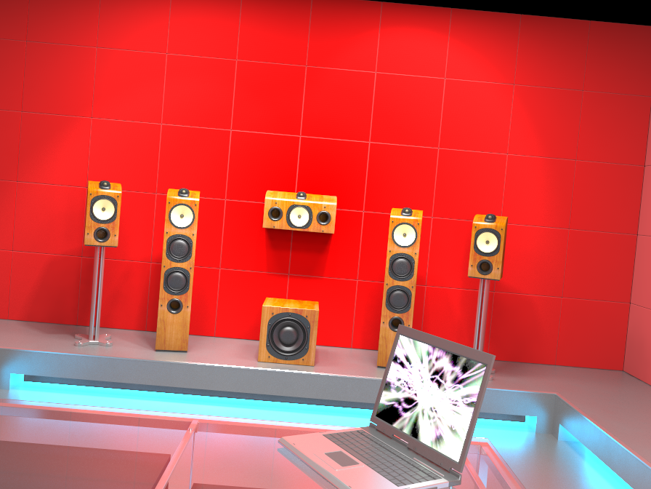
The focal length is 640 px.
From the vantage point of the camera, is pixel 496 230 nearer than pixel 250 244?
Yes

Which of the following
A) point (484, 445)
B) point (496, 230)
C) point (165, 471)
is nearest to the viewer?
point (165, 471)

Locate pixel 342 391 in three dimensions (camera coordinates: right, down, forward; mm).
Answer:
(103, 892, 3930)

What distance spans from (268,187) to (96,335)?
1538 mm

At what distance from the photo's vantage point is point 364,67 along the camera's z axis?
181 inches

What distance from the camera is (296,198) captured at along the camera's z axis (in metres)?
4.43

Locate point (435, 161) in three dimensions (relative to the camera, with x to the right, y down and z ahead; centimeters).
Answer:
(79, -59, 464)

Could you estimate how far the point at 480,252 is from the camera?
13.6 ft

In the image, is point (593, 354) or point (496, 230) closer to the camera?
point (496, 230)

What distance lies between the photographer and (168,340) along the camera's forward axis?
413cm

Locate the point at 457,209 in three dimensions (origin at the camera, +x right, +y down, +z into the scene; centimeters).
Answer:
(95, -26, 467)

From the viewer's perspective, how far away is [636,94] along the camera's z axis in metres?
4.65

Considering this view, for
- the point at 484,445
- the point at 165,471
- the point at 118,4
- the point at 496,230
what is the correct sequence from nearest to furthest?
the point at 165,471, the point at 484,445, the point at 496,230, the point at 118,4

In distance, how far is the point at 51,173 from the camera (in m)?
4.59

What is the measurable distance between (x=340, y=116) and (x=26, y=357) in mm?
2595

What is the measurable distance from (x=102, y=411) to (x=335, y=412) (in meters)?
2.50

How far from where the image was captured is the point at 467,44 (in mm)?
4597

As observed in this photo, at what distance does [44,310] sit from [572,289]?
383 centimetres

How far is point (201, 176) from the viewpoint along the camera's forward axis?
4616mm

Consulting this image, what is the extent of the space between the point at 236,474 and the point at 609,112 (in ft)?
13.9

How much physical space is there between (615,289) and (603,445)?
1.73m

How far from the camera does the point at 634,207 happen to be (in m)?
4.69

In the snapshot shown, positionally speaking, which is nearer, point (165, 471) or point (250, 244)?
point (165, 471)
